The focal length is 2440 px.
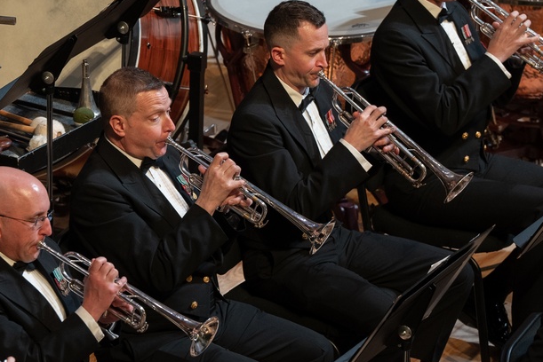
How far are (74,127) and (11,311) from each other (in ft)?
10.6

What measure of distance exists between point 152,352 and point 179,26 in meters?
3.64

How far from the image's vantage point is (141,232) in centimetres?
812

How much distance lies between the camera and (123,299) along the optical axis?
7719 millimetres

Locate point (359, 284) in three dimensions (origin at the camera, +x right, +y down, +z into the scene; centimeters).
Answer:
(32, 38, 892)

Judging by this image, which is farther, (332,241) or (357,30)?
(357,30)

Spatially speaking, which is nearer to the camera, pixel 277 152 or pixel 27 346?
pixel 27 346

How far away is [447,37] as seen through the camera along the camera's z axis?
1037 cm

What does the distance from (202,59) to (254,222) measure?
3.91 ft

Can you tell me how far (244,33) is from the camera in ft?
37.1

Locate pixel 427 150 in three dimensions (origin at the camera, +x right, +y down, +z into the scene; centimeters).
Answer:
(65, -13, 1025)

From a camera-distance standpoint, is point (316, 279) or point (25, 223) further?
point (316, 279)

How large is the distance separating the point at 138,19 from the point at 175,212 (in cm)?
185

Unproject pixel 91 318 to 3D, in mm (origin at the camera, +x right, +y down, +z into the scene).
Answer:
(-546, 415, 7366)

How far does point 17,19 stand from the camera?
11.8 m

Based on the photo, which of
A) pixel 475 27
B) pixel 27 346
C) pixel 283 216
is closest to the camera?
pixel 27 346

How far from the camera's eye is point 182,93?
11669mm

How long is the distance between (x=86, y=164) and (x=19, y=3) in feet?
11.3

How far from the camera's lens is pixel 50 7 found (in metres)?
11.7

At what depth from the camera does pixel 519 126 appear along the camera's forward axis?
516 inches

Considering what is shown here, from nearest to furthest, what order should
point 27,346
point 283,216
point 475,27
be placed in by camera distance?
point 27,346
point 283,216
point 475,27

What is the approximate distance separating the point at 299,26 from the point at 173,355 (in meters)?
1.62

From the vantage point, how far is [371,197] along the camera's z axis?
12563 millimetres
